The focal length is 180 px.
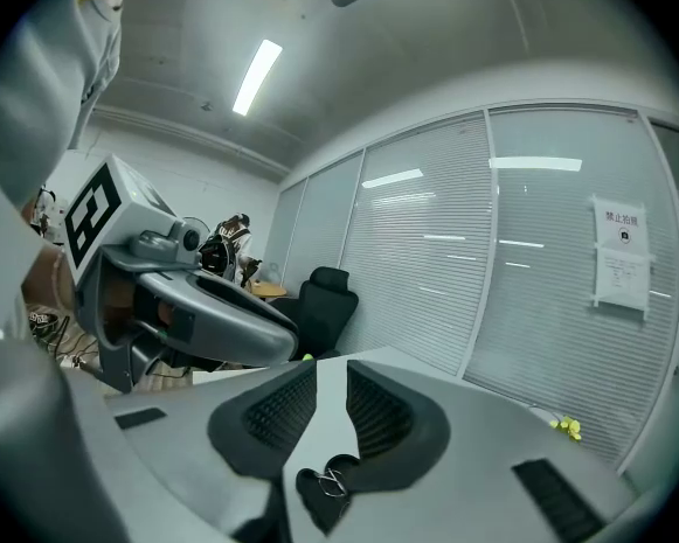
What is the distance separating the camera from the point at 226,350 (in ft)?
0.290

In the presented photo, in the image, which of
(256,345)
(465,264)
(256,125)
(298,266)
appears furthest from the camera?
(256,125)

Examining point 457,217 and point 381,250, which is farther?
point 381,250

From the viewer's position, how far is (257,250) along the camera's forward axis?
9.071ft

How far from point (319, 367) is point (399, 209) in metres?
1.045

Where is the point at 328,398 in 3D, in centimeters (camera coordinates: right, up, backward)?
(-2.9, -37.5, -45.6)

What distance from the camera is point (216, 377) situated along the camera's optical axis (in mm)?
386

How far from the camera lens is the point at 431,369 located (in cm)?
77.1

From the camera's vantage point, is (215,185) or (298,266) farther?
(215,185)

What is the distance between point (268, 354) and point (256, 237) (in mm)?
3018

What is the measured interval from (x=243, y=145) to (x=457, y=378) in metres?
3.773

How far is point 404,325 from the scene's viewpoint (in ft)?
3.218

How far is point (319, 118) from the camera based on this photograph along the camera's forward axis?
7.100ft

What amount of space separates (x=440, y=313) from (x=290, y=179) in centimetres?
277.6

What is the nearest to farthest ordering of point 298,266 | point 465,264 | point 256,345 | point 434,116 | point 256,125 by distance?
point 256,345
point 465,264
point 434,116
point 298,266
point 256,125

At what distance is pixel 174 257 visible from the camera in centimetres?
11.1

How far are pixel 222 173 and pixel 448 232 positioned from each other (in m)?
3.158

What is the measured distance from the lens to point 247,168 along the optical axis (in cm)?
249.8

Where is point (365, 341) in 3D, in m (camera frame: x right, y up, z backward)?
(0.176, -0.478, -1.154)

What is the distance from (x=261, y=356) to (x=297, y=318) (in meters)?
1.298

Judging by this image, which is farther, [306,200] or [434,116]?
[306,200]

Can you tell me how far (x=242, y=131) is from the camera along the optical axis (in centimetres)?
226.3

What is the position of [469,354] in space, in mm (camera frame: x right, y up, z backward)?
(613, -394, -686)
